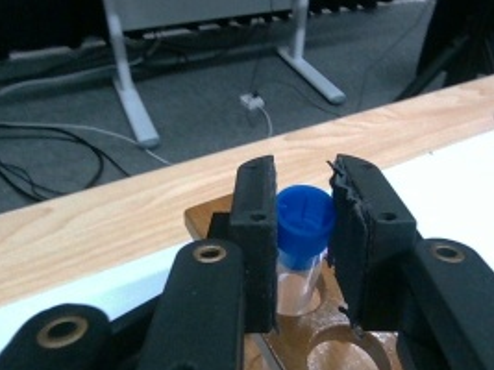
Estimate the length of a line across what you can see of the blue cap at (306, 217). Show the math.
True size ≈ 2.0 cm
Edges: (306, 185), (306, 269)
Size in pixels = 269 − 185 = 84 px
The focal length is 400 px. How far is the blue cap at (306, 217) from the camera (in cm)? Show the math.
Depth = focal length × true size / size in pixels = 400 × 2.0 / 84 = 9.5 cm
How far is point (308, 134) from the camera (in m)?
0.376
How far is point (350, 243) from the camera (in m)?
0.084
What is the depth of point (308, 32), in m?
2.132
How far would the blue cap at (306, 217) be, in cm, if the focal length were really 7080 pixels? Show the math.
Depth = focal length × true size / size in pixels = 7080 × 2.0 / 84 = 168.6 cm
